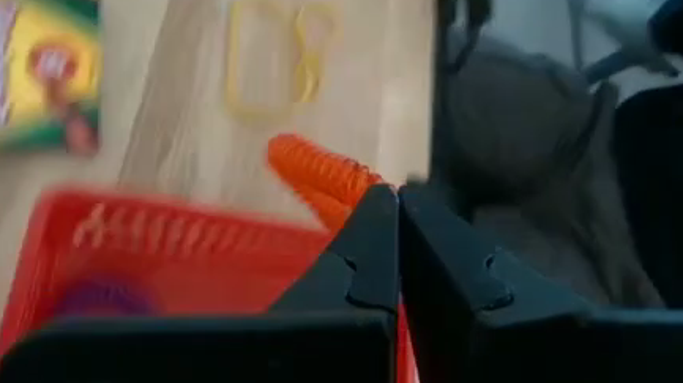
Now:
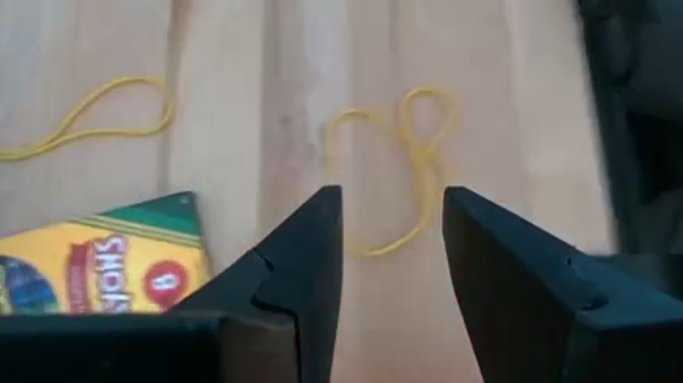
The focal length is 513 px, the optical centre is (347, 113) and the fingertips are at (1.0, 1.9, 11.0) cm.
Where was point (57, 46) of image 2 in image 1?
out of view
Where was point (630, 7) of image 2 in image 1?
[475, 10]
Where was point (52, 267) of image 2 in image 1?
out of view
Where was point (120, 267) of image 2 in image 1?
[6, 32]
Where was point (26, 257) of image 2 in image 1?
out of view
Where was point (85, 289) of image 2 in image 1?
out of view
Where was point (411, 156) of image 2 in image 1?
[301, 53]
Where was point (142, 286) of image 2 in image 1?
[27, 60]
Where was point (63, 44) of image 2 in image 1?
out of view
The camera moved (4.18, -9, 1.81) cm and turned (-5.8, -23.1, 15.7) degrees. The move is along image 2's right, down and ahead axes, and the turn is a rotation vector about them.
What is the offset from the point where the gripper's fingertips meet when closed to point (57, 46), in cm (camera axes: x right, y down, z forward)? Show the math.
Match in image 1: out of view, so can't triangulate
Estimated depth ≈ 24.3 cm
Right of the camera ≈ -13.9 cm
Down from the camera ≈ -3.2 cm
Offset = (right, down, depth) − fingertips = (-13.9, -3.2, 24.3) − (1.0, 1.9, 11.0) = (-14.9, -5.1, 13.3) cm
Would the fingertips close on that exact spot? no
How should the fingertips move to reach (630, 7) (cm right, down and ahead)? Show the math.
Match in image 1: (475, 10)
Lens distortion: small
With the camera's turn undone = (475, 10) rotated by (5.8, 23.1, -15.7) degrees = (688, -144)
Parallax in y = -144 − 7 = -151 px
Pixels from centre = -144 − 113 = -257 px
Depth = (focal length × move down − pixels from centre × move ahead) / parallax = (513 × (-9) − (-257) × 1.81) / (-151) = (-4617 − (-465.17)) / (-151) = -4151.83 / (-151) = 27.5 cm
Right of the camera ≈ 15.3 cm
Down from the camera ≈ -5.8 cm
Offset = (right, down, depth) − fingertips = (15.3, -5.8, 27.5) − (1.0, 1.9, 11.0) = (14.3, -7.7, 16.5) cm
Would the fingertips close on that exact spot? no
